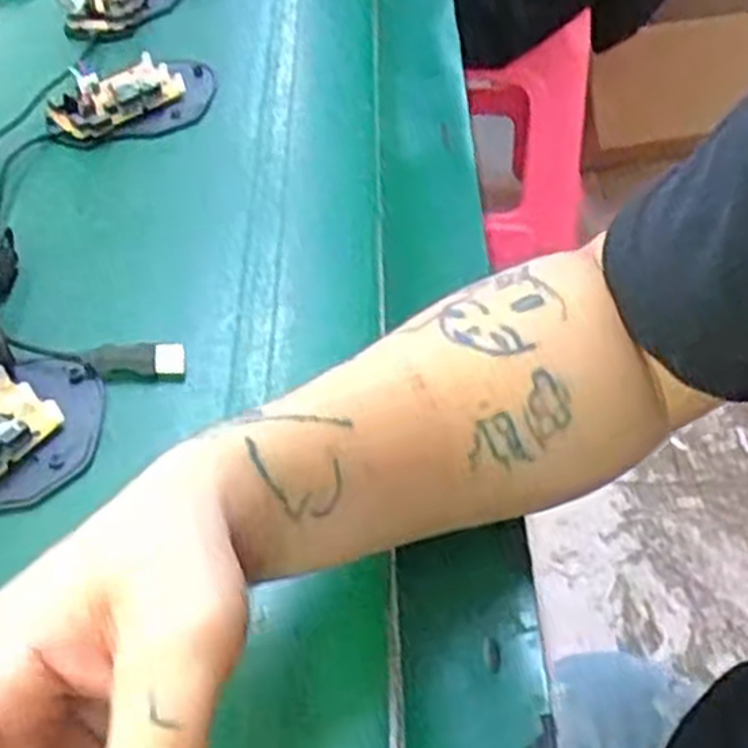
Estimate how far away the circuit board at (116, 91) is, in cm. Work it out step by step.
Opposite edges: (51, 121), (167, 64)
Actual size ≈ 8.2 cm
Size in the image = sqrt((167 - 51)^2 + (121 - 64)^2) = 129 px
Focal length ≈ 970 px
Depth = focal length * actual size / size in the image = 970 * 8.2 / 129 = 61.7 cm
